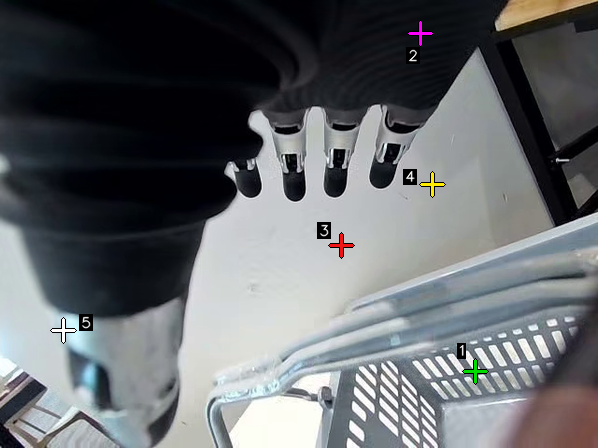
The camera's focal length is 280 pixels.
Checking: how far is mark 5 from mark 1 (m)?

0.377

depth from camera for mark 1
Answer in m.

0.311

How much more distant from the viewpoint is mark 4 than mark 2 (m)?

0.458

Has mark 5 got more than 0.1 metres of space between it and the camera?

No.

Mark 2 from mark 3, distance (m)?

0.515

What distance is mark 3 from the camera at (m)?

0.565

